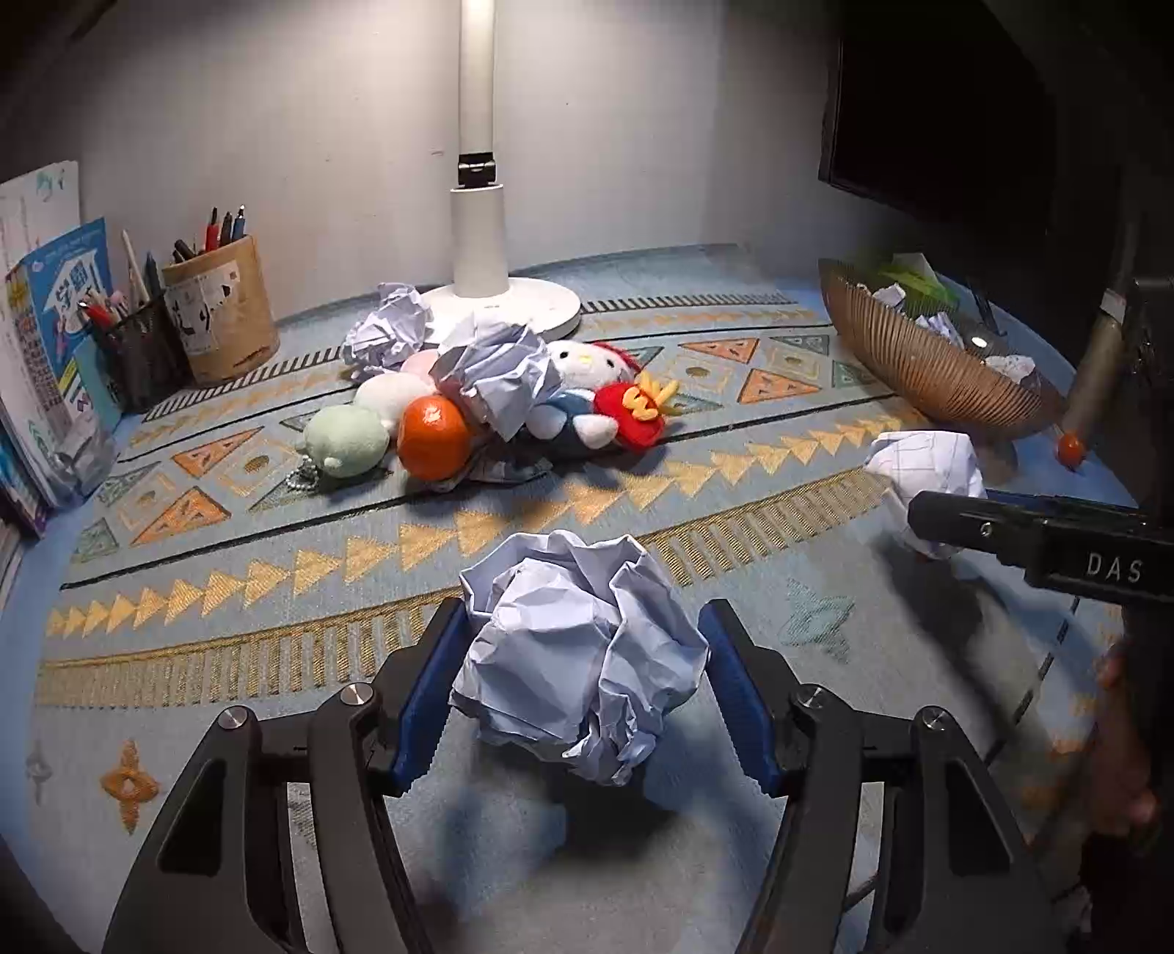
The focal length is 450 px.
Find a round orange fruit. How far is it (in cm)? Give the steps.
Pixel: (434, 436)
Opposite edges: (431, 481), (438, 395)
Size in pixels = √((438 − 431)² + (481 − 395)²) = 86 px
Actual size ≈ 3.8 cm
Distance = focal length × actual size ÷ size in pixels = 450 × 3.8 ÷ 86 = 19.9 cm
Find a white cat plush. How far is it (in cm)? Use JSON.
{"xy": [581, 368], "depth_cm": 22.9}
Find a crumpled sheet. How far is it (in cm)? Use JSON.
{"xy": [498, 376], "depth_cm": 18.5}
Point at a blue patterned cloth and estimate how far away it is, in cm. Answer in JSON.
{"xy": [220, 587], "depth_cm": 15.9}
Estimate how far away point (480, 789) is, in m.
0.115
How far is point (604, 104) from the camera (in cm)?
33.2
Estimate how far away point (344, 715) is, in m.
0.065
